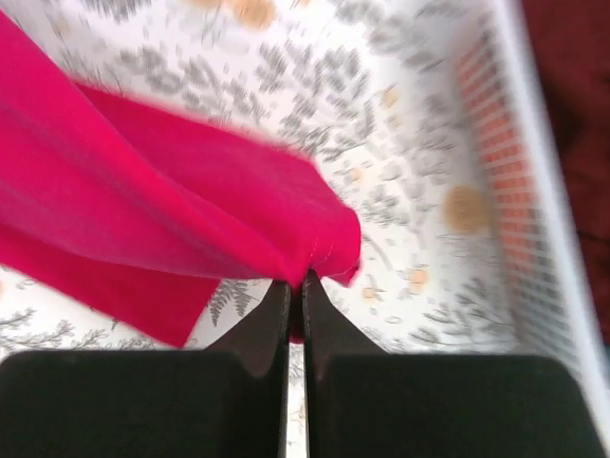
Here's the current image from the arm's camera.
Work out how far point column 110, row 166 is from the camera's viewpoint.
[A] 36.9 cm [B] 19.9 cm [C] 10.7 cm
B
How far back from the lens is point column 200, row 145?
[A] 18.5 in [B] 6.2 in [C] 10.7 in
C
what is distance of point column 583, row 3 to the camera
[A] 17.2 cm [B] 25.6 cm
B
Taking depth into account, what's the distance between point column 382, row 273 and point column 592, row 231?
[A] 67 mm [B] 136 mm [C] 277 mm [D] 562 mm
B
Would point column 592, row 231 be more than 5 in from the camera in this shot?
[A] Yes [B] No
A
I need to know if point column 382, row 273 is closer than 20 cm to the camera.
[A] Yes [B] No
B
